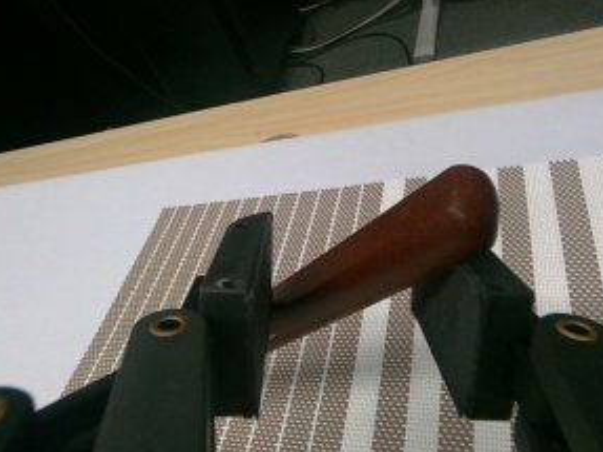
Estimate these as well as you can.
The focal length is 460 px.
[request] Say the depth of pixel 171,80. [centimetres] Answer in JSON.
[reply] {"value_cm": 154.7}
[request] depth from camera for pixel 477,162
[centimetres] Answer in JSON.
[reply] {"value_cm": 23.1}
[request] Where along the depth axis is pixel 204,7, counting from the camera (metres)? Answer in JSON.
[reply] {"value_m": 1.382}
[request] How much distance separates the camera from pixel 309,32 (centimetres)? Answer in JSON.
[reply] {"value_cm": 202.4}
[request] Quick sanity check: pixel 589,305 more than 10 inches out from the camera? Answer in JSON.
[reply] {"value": false}
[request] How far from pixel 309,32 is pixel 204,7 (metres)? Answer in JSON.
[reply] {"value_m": 0.749}
